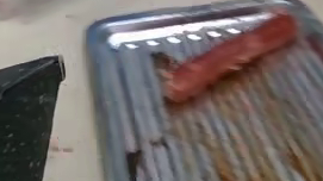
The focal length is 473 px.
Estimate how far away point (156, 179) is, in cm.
21.0
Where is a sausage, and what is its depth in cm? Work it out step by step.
Pixel: (229, 57)
Edge pixels: (222, 43), (236, 69)
Apparent size = sqrt((236 - 222)^2 + (69 - 43)^2) = 30 px
True size: about 1.6 cm
Distance from the camera = focal length * true size / apparent size = 473 * 1.6 / 30 = 25.2 cm
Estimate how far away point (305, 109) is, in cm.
24.2
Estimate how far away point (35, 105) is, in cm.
8.6
